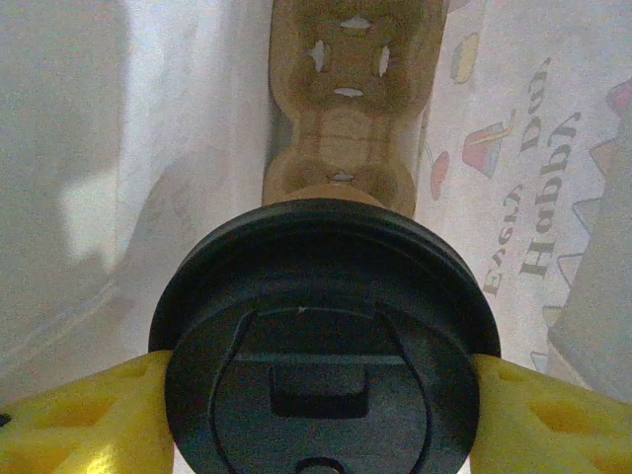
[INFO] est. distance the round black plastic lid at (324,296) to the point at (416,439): 3.8 centimeters
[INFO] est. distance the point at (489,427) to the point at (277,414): 4.3 centimeters
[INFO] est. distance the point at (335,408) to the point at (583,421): 4.5 centimeters
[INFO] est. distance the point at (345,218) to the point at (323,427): 4.4 centimeters
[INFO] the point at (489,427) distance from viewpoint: 7.7 centimeters
